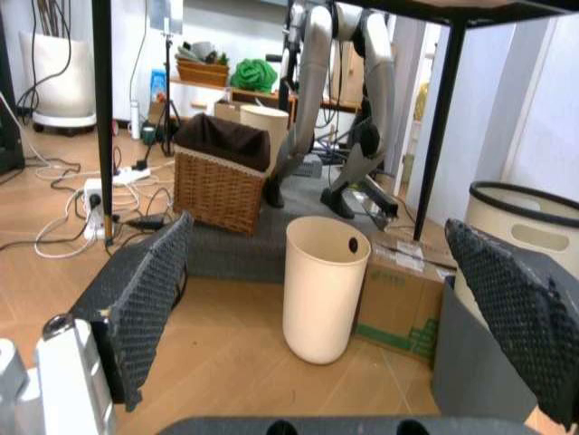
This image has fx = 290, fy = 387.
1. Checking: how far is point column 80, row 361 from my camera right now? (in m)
0.062 m.
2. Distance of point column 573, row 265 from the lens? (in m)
0.513 m.
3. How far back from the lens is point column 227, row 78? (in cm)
229.6 cm.
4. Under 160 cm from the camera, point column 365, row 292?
Yes.
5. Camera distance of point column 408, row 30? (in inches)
83.0 in.
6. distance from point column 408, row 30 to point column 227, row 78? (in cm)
137.5 cm.
